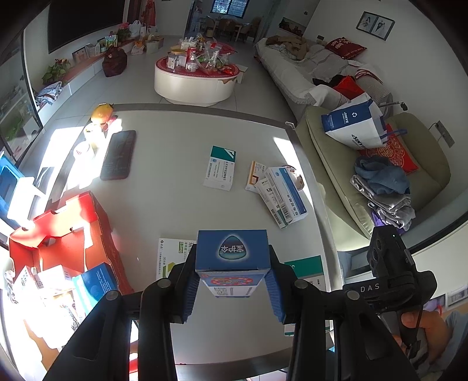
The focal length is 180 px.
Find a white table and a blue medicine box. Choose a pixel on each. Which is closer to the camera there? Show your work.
White table: pixel (175, 164), depth ≈ 34.6 cm
Blue medicine box: pixel (232, 255), depth ≈ 9.1 cm
Depths: 9.1 < 34.6
Closer to the camera: blue medicine box
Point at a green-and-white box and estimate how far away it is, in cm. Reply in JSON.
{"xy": [173, 252], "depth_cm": 26.4}
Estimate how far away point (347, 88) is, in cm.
93.5
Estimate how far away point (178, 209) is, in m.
0.30
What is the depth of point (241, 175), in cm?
37.3
